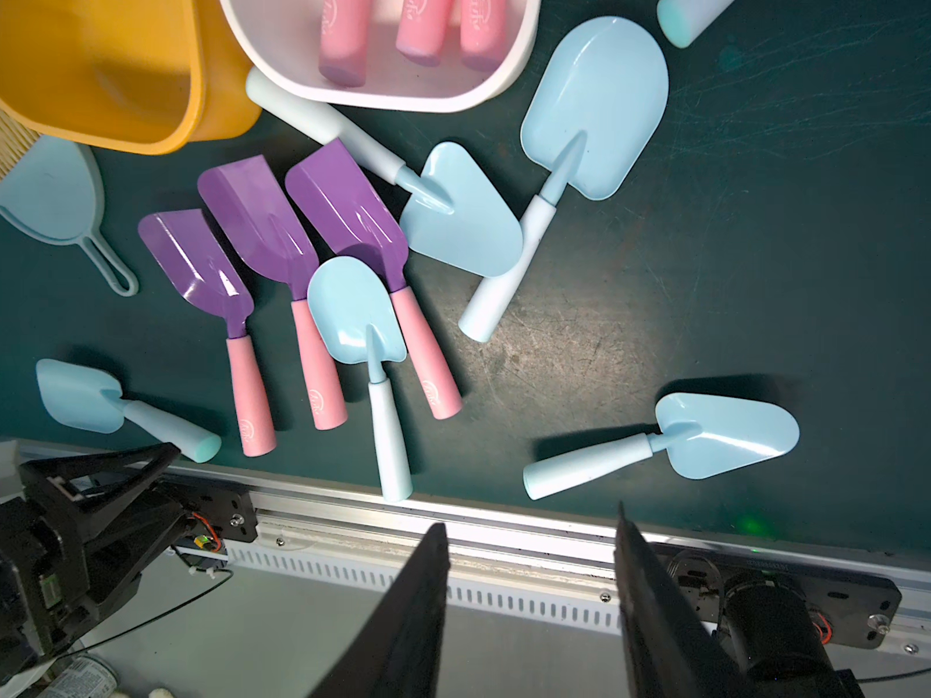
Input: Is the target, the pale blue plastic shovel located at x=718, y=434, left or right of where the fingers are?
Output: That's right.
Input: How far do I need to slide sideways to line up with the purple shovel located at x=176, y=234? Use cm.
Output: Maybe 26.8 centimetres to the left.
Input: Should the arm shift up or down, in the image from its camera, to be aimed at the purple shovel located at x=176, y=234?
Output: The gripper should go up.
Input: How far forward must the end effector still travel before its fingertips draw level with the purple shovel located at x=176, y=234? Use cm.
Output: The purple shovel located at x=176, y=234 is 23.3 centimetres ahead.
Input: How far forward along the gripper's pointing direction does the pale blue plastic shovel located at x=718, y=434 sit relative to the gripper's fingertips? Use cm.
Output: I'd say 16.2 centimetres.
